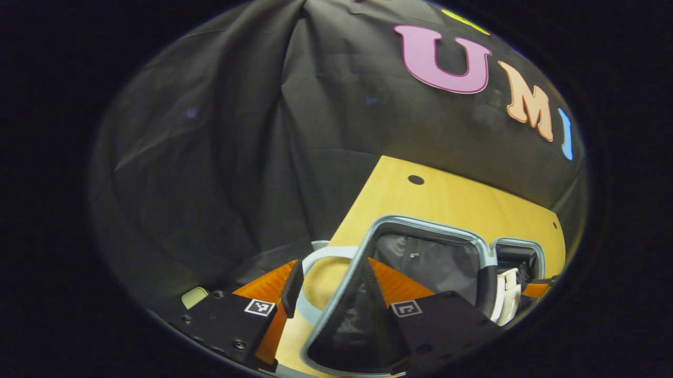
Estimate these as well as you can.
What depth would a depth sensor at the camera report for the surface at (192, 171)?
Roughly 33.3cm from the viewpoint.
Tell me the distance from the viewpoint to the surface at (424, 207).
Looks like 37.7cm.
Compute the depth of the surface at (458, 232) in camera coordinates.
Approximately 21.9cm.
